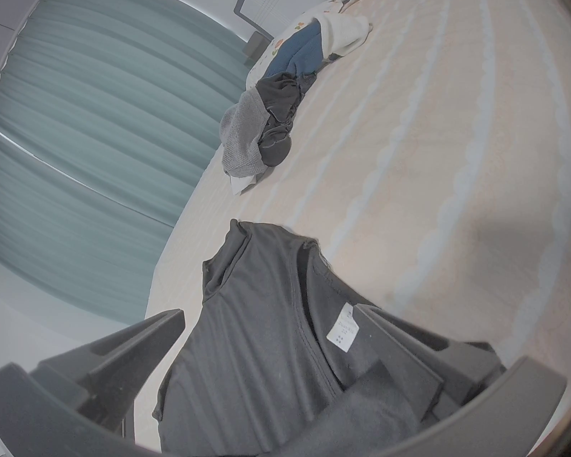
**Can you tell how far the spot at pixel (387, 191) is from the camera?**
154 millimeters

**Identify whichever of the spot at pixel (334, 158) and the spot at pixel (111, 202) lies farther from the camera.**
the spot at pixel (111, 202)

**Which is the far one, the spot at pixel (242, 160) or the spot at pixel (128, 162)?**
the spot at pixel (128, 162)

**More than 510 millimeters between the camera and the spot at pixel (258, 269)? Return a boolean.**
false

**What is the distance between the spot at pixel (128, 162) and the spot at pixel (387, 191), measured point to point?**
1684 millimeters

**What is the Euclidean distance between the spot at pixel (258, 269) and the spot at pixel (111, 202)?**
1698 millimeters

